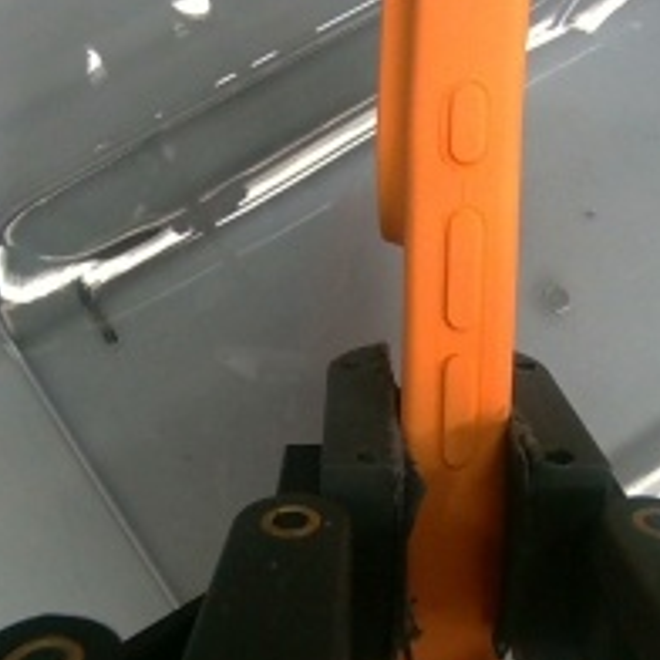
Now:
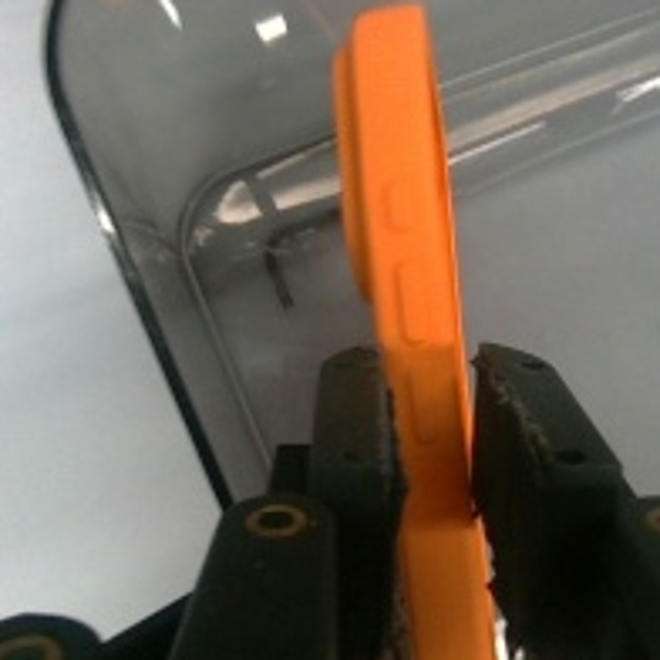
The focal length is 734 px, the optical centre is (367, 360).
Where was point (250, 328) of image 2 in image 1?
[74, 372]
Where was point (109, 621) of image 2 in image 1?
out of view
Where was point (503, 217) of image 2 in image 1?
[334, 204]
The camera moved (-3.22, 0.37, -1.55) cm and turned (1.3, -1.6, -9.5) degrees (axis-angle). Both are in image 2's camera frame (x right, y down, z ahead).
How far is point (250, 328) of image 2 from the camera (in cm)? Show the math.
Match in image 1: (74, 372)
Lens distortion: small
With the camera's turn undone = (74, 372) rotated by (-1.3, 1.6, 9.5) degrees = (98, 342)
Parallax in x = 98 − 250 = -152 px
Pixels from centre = 98 − 367 = -269 px
Depth = (focal length × move right − pixels from centre × move ahead) / parallax = (734 × (-3.22) − (-269) × (-1.55)) / (-152) = (-2363.48 − 416.95) / (-152) = -2780.43 / (-152) = 18.3 cm
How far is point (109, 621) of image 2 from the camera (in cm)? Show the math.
Match in image 1: out of view, so can't triangulate
Estimated depth ≈ 17.4 cm
